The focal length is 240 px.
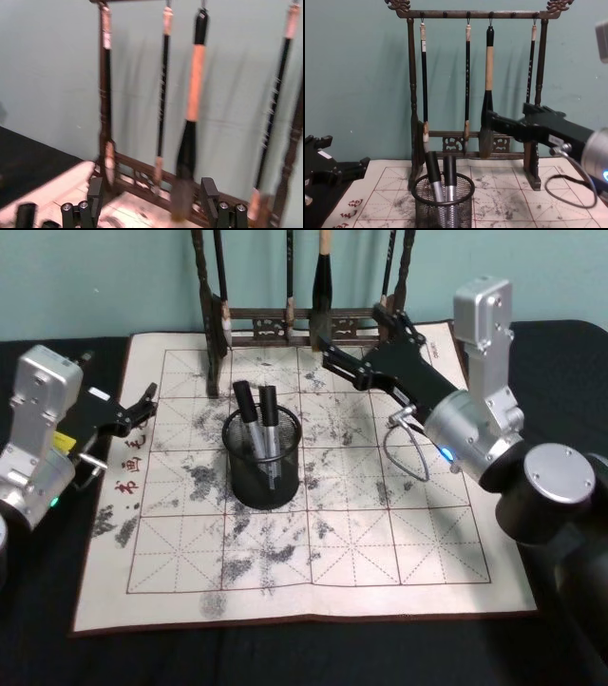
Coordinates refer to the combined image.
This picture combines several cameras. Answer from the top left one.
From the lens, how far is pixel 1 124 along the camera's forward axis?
84.9cm

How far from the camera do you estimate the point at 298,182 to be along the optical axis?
1.171ft

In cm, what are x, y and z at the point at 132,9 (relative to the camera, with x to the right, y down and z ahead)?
(-3.6, -19.8, 45.3)

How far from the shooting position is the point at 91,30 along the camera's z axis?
0.519 metres

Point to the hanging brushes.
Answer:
(191, 102)

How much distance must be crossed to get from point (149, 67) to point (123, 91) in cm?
8.3

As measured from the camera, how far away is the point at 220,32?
37.5cm

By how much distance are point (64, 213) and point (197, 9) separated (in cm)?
35.7

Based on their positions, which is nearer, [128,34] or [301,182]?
[301,182]

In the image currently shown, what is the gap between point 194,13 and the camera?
15.44 inches

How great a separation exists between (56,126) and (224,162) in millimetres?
467

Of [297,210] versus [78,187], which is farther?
[78,187]

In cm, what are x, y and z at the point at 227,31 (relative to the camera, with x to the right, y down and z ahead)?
(11.5, -12.6, 36.9)

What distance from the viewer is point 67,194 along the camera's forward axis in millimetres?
470

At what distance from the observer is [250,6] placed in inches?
13.49

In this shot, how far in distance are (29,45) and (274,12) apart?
1.964 feet

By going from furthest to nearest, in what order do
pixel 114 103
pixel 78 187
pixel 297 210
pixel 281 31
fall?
pixel 114 103 > pixel 78 187 > pixel 297 210 > pixel 281 31

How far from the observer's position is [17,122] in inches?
30.68
